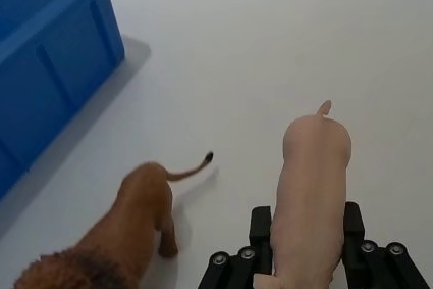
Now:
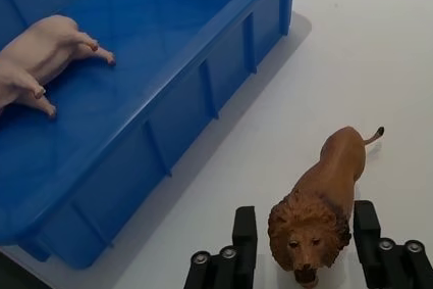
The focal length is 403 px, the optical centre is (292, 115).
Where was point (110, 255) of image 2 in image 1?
out of view
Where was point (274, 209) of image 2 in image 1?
[16, 284]
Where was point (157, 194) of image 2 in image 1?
out of view
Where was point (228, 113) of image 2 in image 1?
[46, 162]
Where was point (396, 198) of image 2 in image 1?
[232, 227]
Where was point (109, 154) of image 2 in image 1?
out of view
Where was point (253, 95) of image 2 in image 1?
[77, 136]
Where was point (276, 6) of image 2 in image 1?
[93, 36]
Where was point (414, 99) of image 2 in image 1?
[257, 115]
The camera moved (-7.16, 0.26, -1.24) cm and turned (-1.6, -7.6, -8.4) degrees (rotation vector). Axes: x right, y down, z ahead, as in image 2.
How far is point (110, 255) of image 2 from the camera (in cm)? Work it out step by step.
Match in image 1: out of view, so can't triangulate
Depth ≈ 20.0 cm
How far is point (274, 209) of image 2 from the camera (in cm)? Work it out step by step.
Match in image 1: (16, 284)
Lens distortion: small
Without the rotation = (16, 284) rotated by (1.6, 7.6, 8.4) degrees = (72, 224)
Shift in x = 72 - 274 = -202 px
Pixels from centre = 72 - 292 = -220 px
Depth = (focal length × move right - pixels from centre × move ahead) / shift = (403 × (-7.16) - (-220) × (-1.24)) / (-202) = (-2885.48 - 272.8) / (-202) = -3158.28 / (-202) = 15.6 cm
